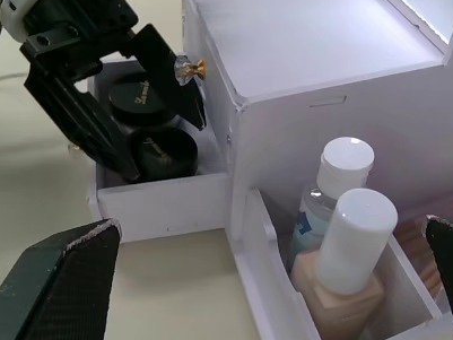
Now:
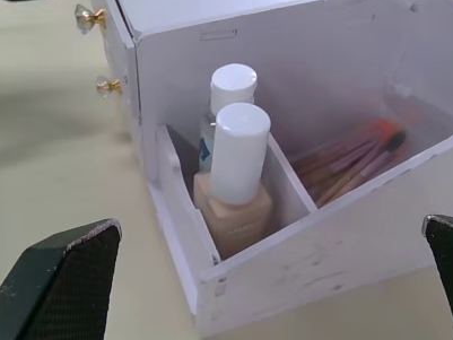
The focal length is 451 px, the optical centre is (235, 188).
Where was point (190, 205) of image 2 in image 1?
[289, 285]
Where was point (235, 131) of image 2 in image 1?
[357, 224]
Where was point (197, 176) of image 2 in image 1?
[299, 256]
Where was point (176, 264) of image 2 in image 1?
[263, 338]
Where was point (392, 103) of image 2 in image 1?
out of view
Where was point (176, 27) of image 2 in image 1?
[285, 95]
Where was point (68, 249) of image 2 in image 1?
on the gripper
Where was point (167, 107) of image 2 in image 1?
[264, 172]
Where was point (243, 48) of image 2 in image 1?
[351, 114]
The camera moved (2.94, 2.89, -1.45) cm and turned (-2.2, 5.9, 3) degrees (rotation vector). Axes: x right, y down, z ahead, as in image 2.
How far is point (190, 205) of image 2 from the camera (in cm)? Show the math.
Match in image 1: (289, 285)
Lens distortion: small
Without the rotation = (289, 285) rotated by (2.2, -5.9, -3) degrees = (247, 265)
Disparity in y = 265 − 205 = 60 px
Pixels from centre = 265 − 188 = 77 px
Depth = (focal length × move down − pixels from centre × move ahead) / disparity = (451 × 2.89 − 77 × (-1.45)) / 60 = (1303.39 − (-111.65)) / 60 = 1415.04 / 60 = 23.6 cm
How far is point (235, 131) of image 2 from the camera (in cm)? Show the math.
Match in image 1: (357, 224)
Lens distortion: small
Without the rotation = (357, 224) rotated by (2.2, -5.9, -3) degrees = (309, 201)
Disparity in x = 309 − 235 = 74 px
Pixels from centre = 309 − 235 = 74 px
Depth = (focal length × move right − pixels from centre × move ahead) / disparity = (451 × 2.94 − 74 × (-1.45)) / 74 = (1325.94 − (-107.3)) / 74 = 1433.24 / 74 = 19.4 cm
